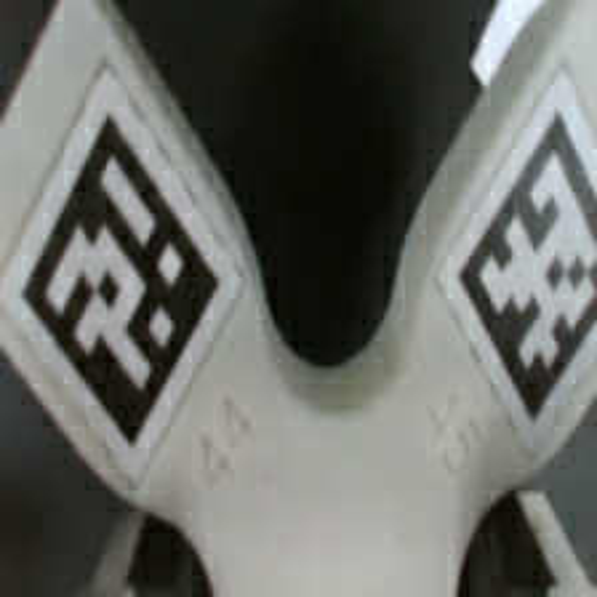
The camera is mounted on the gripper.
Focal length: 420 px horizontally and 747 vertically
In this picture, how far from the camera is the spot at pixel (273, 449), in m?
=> 0.069 meters
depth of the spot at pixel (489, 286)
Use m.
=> 0.066 meters
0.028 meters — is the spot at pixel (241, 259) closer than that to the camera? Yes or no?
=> no
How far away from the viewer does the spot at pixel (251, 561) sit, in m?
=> 0.073 meters
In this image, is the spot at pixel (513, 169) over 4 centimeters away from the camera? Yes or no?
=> yes
